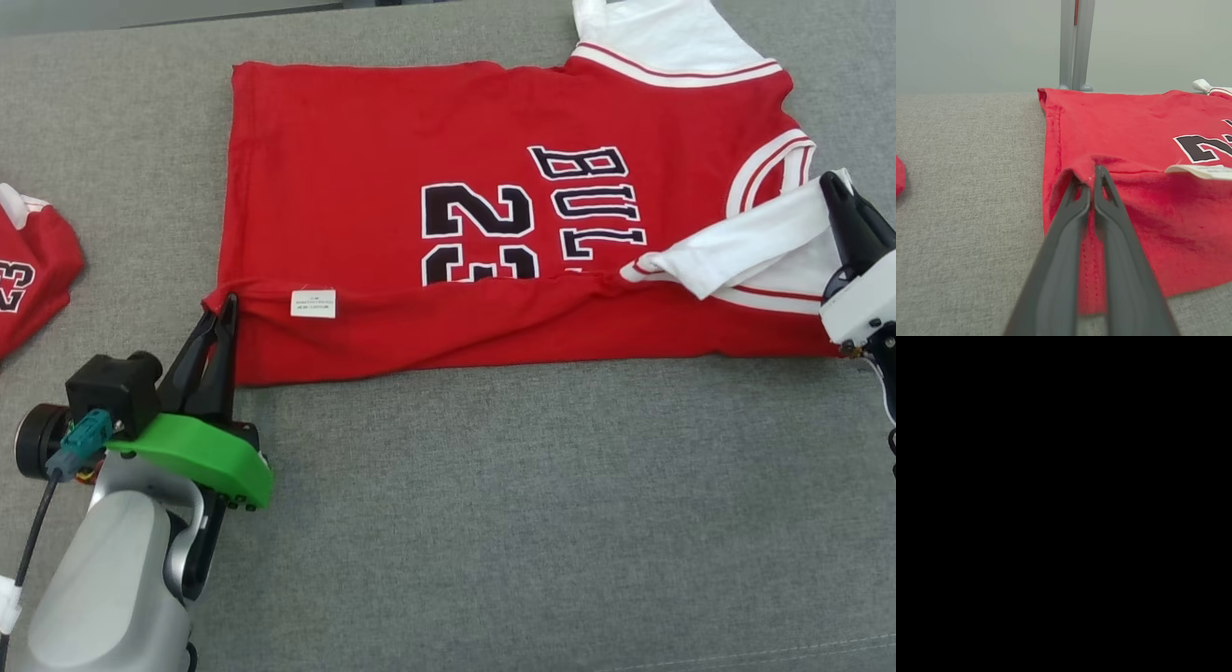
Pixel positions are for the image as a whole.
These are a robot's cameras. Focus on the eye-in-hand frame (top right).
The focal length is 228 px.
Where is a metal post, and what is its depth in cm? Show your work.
Pixel: (1073, 44)
Opposite edges: (1060, 45), (1089, 46)
Apparent size = √((1089 - 1060)² + (46 - 45)²) = 29 px
Physical size ≈ 7.7 cm
Depth = focal length × physical size / apparent size = 228 × 7.7 / 29 = 60.5 cm
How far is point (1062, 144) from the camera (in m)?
0.20
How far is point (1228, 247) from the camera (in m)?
0.15
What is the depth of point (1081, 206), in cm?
8.1
